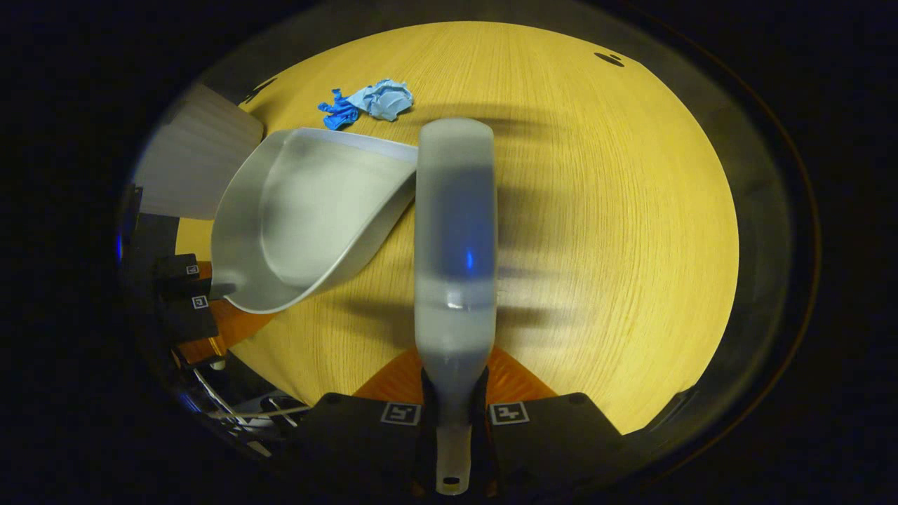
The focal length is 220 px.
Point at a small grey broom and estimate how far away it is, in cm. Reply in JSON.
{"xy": [455, 245], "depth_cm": 8.1}
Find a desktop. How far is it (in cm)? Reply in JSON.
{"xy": [617, 210], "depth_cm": 12.8}
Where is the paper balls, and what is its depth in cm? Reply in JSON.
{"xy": [372, 104], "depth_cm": 13.7}
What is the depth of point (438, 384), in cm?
8.5
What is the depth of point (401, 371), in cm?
9.6
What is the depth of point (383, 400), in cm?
7.2
